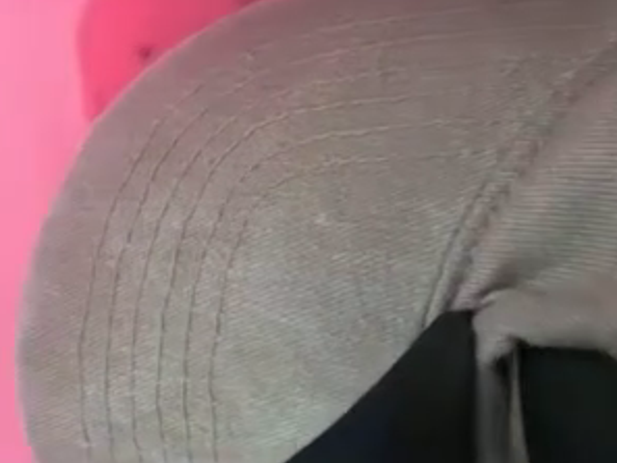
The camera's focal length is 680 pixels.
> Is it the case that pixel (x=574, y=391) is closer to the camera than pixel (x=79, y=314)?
Yes.
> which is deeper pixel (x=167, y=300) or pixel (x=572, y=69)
Pixel (x=167, y=300).
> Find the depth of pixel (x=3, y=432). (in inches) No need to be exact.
5 in.
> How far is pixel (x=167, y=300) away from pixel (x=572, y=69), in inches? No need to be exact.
3 in.
